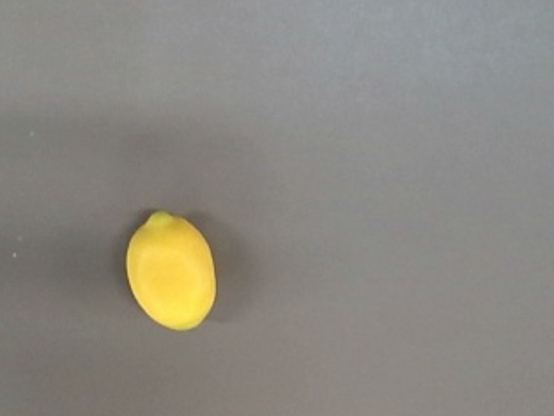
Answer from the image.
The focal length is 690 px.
the lemon breadth ... 3.0 in.
depth at the lemon ... 19.2 in.
